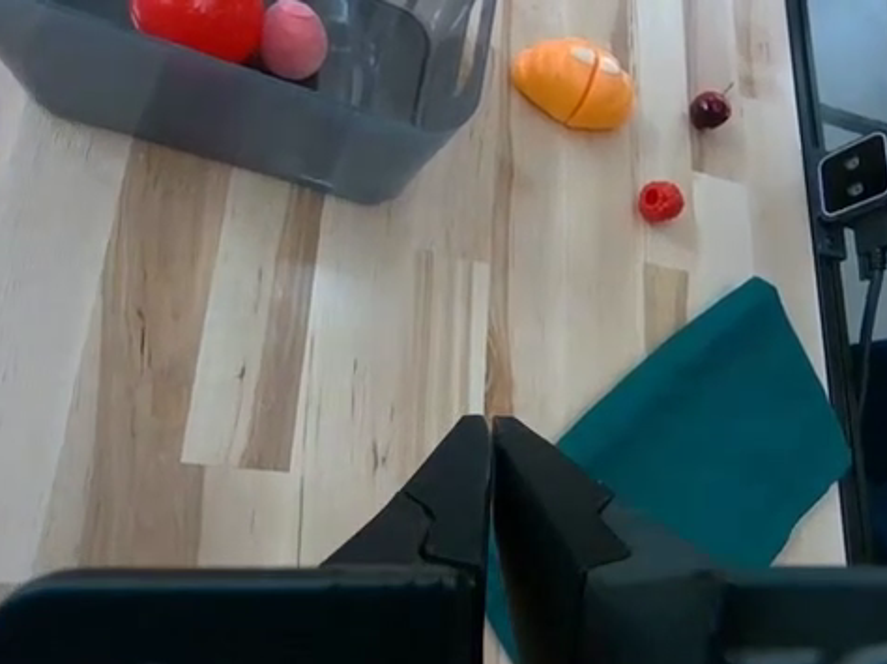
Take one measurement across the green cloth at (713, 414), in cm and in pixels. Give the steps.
Actual size ≈ 12.5 cm
Endpoints: (652, 353), (807, 508)
Size in pixels = sqrt((807 - 652)^2 + (508 - 353)^2) = 219 px
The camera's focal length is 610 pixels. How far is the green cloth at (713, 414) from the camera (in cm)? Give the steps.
Distance = focal length * actual size / size in pixels = 610 * 12.5 / 219 = 34.8 cm
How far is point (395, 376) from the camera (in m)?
0.29
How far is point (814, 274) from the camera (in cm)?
39.3
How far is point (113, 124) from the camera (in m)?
0.26
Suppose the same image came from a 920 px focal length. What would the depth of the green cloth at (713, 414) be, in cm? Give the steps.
Distance = focal length * actual size / size in pixels = 920 * 12.5 / 219 = 52.5 cm
